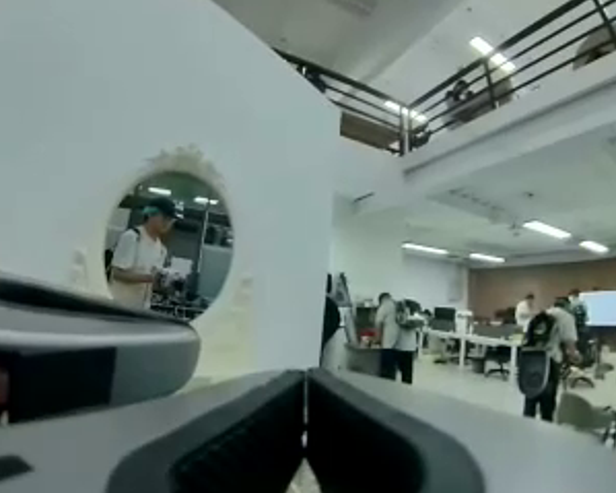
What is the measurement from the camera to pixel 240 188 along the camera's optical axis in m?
1.15

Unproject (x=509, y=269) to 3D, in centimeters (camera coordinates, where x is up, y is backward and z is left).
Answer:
(-52.2, -556.0, -400.3)

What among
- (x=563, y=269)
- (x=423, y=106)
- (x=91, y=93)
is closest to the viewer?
(x=91, y=93)

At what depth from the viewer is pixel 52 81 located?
84.0 centimetres

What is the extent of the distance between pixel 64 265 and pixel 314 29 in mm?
5187

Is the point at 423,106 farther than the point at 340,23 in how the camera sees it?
No

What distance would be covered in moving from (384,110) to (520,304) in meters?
4.27

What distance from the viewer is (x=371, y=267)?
4.73 m

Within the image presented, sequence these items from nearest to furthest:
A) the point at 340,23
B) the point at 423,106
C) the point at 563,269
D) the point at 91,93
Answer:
the point at 91,93
the point at 423,106
the point at 340,23
the point at 563,269

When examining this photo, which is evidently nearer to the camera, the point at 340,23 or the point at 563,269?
the point at 340,23

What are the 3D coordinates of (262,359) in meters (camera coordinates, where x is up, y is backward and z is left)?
(-0.431, -1.151, 0.171)

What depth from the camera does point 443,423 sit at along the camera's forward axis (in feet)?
0.22

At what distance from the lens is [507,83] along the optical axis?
2.47 metres

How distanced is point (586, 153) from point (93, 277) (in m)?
3.42

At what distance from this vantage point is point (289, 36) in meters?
4.64

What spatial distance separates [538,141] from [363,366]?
3364 mm

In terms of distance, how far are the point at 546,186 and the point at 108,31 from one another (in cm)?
422.6

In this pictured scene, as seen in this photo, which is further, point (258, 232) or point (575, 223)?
point (575, 223)

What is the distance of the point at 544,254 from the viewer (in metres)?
5.32

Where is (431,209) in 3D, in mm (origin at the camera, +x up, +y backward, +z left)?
(524, -4349, -1819)

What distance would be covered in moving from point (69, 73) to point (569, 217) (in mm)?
5732

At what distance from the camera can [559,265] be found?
4.96 meters

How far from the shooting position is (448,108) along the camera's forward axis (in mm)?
3231
